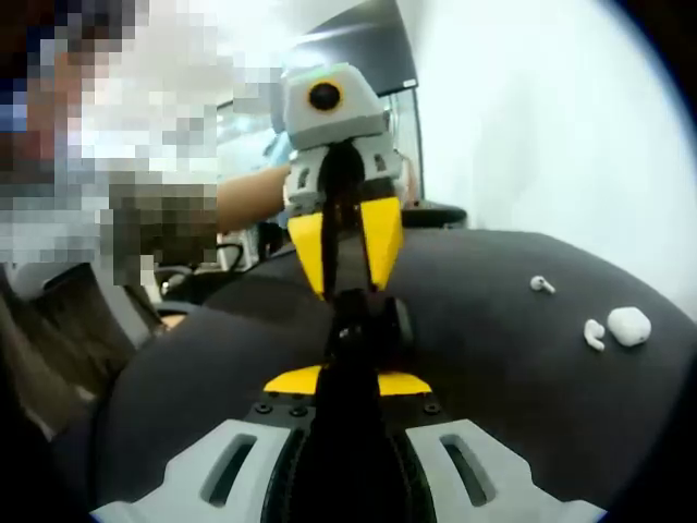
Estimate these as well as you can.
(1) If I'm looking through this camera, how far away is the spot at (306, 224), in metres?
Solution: 0.122 metres.
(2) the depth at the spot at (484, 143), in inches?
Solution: Around 31.6 inches.
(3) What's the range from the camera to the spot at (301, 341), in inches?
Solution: About 6.4 inches from the camera.
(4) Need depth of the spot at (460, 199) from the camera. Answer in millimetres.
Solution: Approximately 1240 millimetres.
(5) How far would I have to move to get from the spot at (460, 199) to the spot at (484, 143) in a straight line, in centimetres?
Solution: Close to 47.1 centimetres.
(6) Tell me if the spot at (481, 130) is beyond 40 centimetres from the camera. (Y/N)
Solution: Y
